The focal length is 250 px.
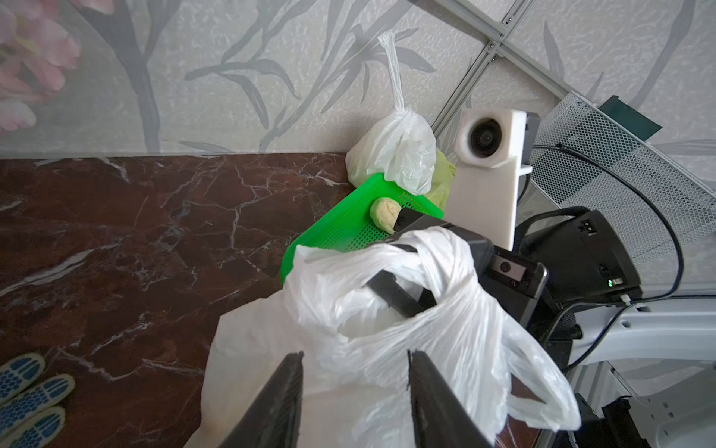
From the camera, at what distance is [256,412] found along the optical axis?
66 millimetres

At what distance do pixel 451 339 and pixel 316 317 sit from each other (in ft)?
0.20

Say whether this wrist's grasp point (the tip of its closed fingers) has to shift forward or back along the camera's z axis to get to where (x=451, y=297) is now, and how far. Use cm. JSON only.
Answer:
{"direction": "forward", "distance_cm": 2.7}

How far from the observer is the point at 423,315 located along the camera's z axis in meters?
0.12

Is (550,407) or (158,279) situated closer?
(550,407)

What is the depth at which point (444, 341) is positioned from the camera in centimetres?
11.3

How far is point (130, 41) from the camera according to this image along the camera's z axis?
353 millimetres

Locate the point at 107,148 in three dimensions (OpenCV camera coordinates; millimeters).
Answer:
(-427, -118, 429)

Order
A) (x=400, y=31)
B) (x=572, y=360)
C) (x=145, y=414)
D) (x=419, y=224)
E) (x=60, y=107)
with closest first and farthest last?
1. (x=419, y=224)
2. (x=572, y=360)
3. (x=145, y=414)
4. (x=60, y=107)
5. (x=400, y=31)

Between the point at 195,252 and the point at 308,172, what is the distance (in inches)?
11.78

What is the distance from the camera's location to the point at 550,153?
610 millimetres

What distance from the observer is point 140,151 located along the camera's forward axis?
459 millimetres

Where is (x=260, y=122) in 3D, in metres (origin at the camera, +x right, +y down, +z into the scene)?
(-0.210, -0.205, 0.550)

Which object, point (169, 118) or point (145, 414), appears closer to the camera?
point (145, 414)

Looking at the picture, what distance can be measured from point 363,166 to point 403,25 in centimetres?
31.4

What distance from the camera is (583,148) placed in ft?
1.88

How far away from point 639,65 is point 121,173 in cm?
103.9

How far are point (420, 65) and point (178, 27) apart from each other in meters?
0.55

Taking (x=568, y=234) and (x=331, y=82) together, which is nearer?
(x=568, y=234)

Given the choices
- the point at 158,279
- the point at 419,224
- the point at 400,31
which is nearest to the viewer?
the point at 419,224

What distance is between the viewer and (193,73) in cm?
42.1

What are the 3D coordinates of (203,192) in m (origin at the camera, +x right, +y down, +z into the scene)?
(-0.272, -0.050, 0.447)

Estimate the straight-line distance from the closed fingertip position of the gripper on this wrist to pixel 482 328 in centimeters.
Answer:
6.2

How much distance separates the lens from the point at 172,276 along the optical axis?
1.141 feet

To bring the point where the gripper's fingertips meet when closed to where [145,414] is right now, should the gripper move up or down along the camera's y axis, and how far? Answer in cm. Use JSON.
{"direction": "down", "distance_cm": 13.8}

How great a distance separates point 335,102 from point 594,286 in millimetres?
586

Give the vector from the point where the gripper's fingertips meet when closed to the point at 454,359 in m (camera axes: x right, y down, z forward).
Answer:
(0.042, 0.005, 0.014)
